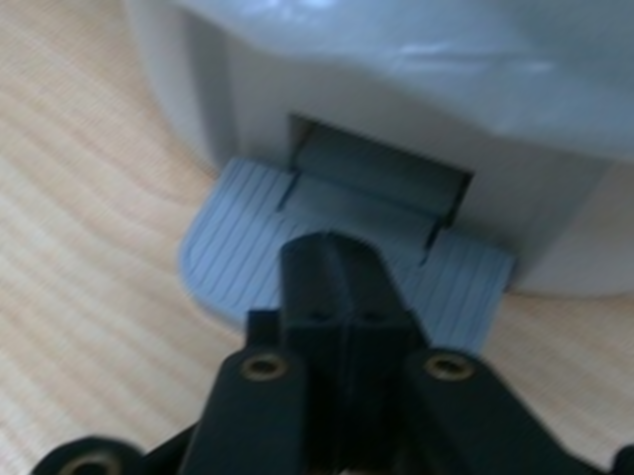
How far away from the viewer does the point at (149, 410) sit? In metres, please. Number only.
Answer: 0.111
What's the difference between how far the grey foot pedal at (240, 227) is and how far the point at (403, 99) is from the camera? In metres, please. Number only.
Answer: 0.025
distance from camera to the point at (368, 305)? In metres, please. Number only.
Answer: 0.079
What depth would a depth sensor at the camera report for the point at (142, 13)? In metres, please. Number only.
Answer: 0.113
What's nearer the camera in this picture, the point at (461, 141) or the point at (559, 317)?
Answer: point at (461, 141)
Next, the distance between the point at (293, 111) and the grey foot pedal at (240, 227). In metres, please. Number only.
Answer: 0.028
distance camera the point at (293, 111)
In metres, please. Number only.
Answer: 0.117
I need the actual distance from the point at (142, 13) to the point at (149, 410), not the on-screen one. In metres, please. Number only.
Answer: 0.083
